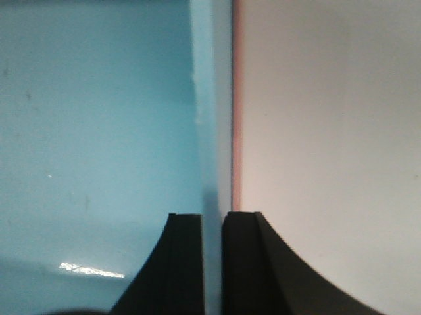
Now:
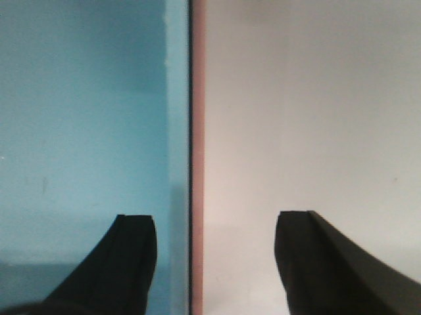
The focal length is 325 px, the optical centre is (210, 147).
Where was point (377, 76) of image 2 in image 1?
[399, 94]
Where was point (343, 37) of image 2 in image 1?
[368, 64]
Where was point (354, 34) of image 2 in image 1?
[377, 61]
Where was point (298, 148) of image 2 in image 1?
[333, 154]
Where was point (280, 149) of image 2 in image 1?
[318, 155]
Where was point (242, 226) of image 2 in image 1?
[287, 219]
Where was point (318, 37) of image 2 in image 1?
[346, 65]
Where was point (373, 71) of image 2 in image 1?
[395, 90]
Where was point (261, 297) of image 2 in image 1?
hidden
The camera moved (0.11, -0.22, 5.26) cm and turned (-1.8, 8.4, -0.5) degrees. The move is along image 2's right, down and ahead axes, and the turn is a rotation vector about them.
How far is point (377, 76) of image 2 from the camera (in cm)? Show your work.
Match in image 1: (399, 94)
Lens distortion: small
Corrected for the turn = (399, 94) rotated by (1.8, -8.4, 0.5) degrees = (341, 89)
Parallax in x = 341 - 377 = -36 px
Pixels from centre = 341 - 210 = 131 px
Depth = (focal length · move right - pixels from centre · move ahead) / parallax = (325 · 0.11 - 131 · 5.26) / (-36) = (35.75 - 689.06) / (-36) = -653.31 / (-36) = 18.1 cm
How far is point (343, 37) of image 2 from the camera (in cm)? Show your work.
Match in image 1: (368, 64)
Lens distortion: small
Corrected for the turn = (368, 64) rotated by (1.8, -8.4, 0.5) degrees = (314, 59)
Parallax in x = 314 - 343 = -29 px
Pixels from centre = 314 - 210 = 104 px
Depth = (focal length · move right - pixels from centre · move ahead) / parallax = (325 · 0.11 - 104 · 5.26) / (-29) = (35.75 - 547.04) / (-29) = -511.29 / (-29) = 17.6 cm
